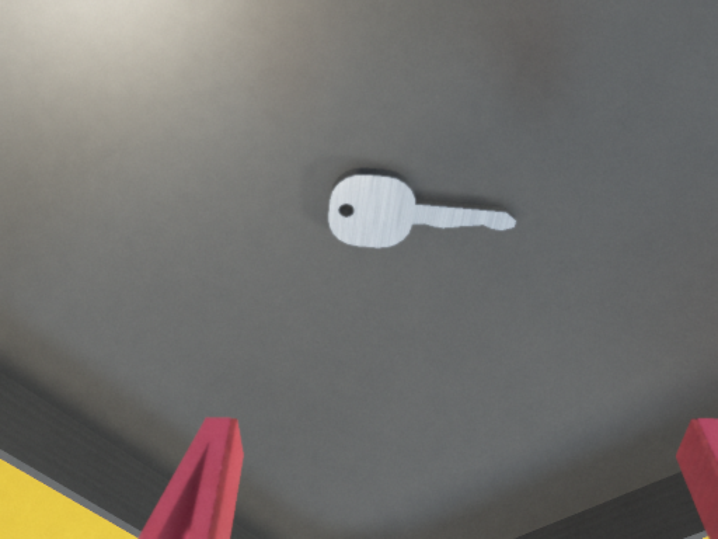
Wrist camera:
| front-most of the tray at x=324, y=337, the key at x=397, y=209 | the key |
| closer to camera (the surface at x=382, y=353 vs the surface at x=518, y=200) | the surface at x=518, y=200 |
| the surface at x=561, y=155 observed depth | 17.1cm |
